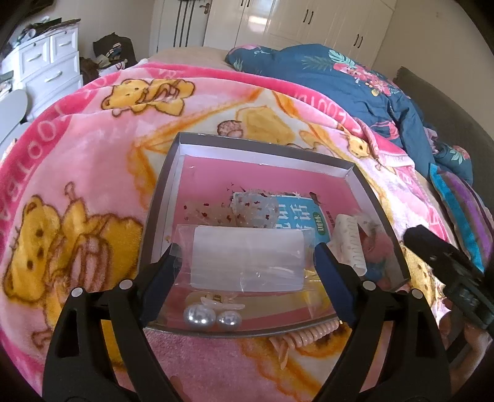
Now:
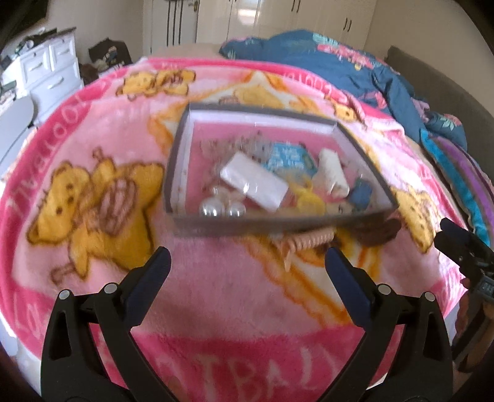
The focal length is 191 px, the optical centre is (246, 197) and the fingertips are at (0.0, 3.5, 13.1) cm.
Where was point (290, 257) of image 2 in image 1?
[287, 354]
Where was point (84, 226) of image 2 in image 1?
[56, 295]
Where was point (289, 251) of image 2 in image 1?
[287, 350]
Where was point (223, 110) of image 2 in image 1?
[221, 145]
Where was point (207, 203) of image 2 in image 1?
[195, 310]
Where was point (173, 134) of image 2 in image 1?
[156, 175]
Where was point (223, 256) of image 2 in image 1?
[213, 355]
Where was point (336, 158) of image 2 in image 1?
[352, 220]
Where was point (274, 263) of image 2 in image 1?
[269, 360]
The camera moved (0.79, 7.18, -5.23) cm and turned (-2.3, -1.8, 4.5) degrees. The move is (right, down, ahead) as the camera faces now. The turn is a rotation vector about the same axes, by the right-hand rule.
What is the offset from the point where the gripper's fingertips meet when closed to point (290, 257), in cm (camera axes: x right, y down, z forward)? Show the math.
In image 1: (287, 354)
Lens distortion: too large to triangulate
Depth by eye ≈ 17.6 cm
Right of the camera ≈ 4.2 cm
Down from the camera ≈ 5.8 cm
Offset = (right, down, depth) − fingertips = (4.2, 5.8, 17.6) − (0.0, 3.5, 13.1) = (4.2, 2.3, 4.5) cm
Between the fingers? no
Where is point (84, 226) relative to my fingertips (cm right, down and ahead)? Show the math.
In image 1: (56, 295)
Lens distortion: too large to triangulate
Depth by eye ≈ 15.2 cm
Right of the camera ≈ -18.0 cm
Down from the camera ≈ 3.2 cm
Offset = (right, down, depth) − fingertips = (-18.0, 3.2, 15.2) − (0.0, 3.5, 13.1) = (-18.0, -0.3, 2.1) cm
Between the fingers? no
